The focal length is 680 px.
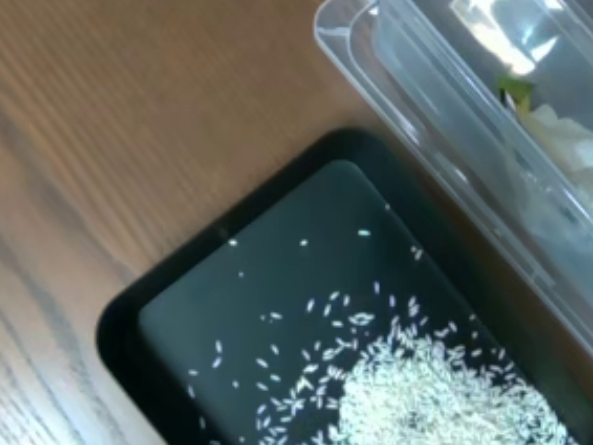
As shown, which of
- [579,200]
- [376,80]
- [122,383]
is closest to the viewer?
[579,200]

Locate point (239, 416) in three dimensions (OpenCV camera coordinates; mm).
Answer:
(-32, 109, 383)

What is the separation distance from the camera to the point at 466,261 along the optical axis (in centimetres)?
40.3

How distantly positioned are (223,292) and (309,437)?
9.5cm

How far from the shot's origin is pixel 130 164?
1.299 feet

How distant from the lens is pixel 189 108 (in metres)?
0.403

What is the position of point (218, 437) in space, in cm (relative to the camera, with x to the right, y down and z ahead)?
(-4.3, 12.1, 38.1)

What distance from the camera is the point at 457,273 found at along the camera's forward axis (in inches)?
15.86

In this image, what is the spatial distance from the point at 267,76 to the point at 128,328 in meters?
0.168

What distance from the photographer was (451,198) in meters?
0.408

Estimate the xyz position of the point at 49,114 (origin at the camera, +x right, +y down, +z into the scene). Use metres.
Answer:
(-0.143, -0.062, 0.395)

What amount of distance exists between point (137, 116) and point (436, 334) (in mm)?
217

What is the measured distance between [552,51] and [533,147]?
0.135 meters

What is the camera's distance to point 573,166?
0.352m

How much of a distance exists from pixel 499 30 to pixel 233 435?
11.41 inches

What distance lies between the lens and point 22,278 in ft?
1.257

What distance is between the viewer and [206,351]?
0.385 metres

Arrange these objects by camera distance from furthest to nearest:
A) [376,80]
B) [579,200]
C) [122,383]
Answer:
[376,80]
[122,383]
[579,200]

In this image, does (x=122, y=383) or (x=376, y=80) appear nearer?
(x=122, y=383)

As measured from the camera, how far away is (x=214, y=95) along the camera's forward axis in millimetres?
405

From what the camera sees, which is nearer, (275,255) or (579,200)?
(579,200)

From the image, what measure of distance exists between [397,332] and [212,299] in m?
0.108

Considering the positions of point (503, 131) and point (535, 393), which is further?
point (535, 393)
